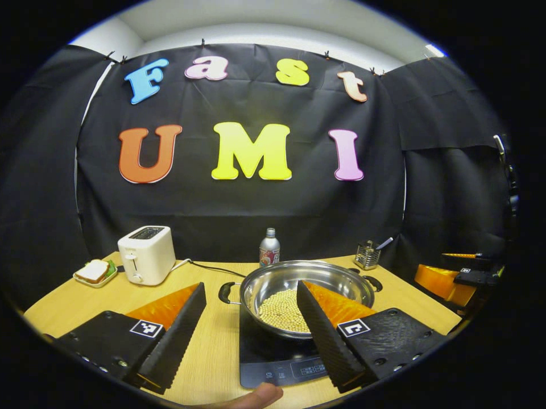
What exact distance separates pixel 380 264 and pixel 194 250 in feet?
3.02

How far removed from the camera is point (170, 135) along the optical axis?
0.63m

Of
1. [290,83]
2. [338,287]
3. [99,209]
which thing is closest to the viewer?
[338,287]

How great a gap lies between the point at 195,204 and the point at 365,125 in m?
0.96

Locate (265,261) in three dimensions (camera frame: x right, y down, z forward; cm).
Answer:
(-2.0, 18.4, 49.7)

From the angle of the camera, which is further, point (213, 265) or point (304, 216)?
point (304, 216)

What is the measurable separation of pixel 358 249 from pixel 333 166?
439 millimetres

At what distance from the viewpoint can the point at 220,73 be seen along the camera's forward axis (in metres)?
0.66

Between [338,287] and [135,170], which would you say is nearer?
[338,287]

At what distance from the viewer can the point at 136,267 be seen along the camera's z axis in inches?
13.94

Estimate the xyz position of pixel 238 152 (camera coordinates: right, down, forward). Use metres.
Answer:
(-0.140, -0.247, 0.720)

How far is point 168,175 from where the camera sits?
0.64 metres

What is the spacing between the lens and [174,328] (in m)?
0.06

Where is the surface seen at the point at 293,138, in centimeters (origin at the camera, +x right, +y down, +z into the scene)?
(9.9, -34.1, 77.5)

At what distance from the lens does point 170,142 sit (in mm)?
629

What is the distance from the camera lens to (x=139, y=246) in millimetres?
360

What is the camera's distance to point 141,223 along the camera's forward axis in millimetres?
610

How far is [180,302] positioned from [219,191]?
0.65 metres

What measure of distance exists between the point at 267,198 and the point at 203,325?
0.59 m

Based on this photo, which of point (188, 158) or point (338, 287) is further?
point (188, 158)

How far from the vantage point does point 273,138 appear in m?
0.75

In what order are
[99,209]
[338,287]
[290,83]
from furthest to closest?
[290,83]
[99,209]
[338,287]

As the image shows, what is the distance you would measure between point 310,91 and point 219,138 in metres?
0.58
